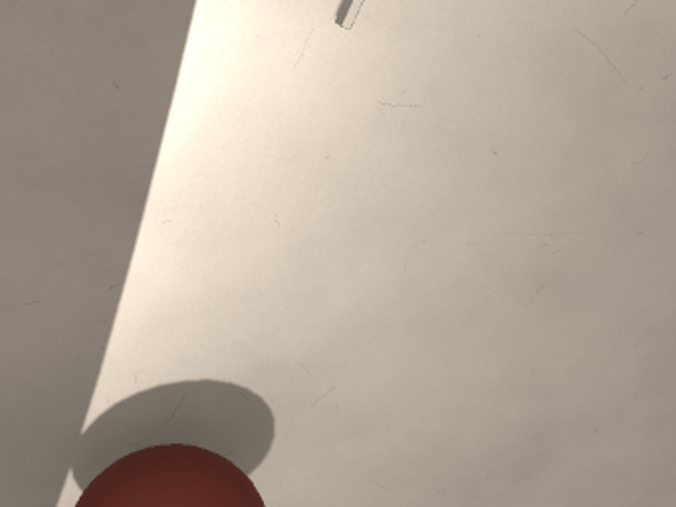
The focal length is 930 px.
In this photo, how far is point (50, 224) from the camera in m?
0.214

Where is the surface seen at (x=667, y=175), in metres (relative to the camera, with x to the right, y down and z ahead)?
(0.093, -0.022, 0.256)

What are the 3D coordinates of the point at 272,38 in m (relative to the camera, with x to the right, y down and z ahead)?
(-0.014, -0.046, 0.198)

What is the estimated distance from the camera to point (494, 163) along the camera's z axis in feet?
0.774

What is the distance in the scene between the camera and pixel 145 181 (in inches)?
8.37

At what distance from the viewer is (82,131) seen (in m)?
0.201

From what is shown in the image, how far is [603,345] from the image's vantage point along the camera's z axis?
299 millimetres

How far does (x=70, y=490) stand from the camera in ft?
0.898

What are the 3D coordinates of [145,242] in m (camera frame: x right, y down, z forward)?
(-0.045, -0.003, 0.224)

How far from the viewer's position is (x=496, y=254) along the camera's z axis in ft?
0.846

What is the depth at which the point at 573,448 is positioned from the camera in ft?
1.098

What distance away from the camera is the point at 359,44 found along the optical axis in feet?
0.668
